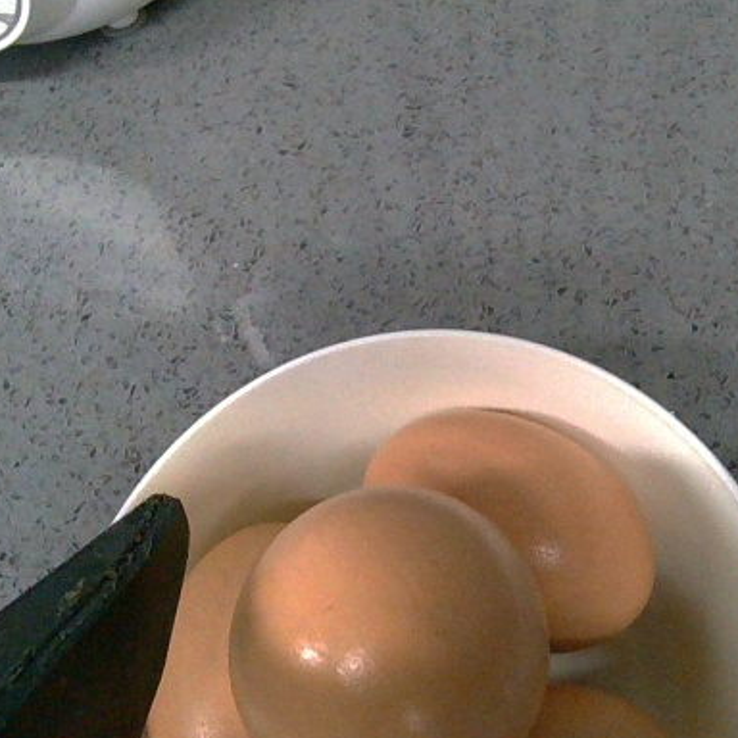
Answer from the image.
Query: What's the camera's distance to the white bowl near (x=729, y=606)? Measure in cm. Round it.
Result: 12 cm
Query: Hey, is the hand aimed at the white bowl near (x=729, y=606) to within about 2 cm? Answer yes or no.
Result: no
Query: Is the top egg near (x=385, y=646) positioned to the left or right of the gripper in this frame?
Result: left
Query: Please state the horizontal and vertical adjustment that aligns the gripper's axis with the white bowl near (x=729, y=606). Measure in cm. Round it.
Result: right by 4 cm, then down by 3 cm
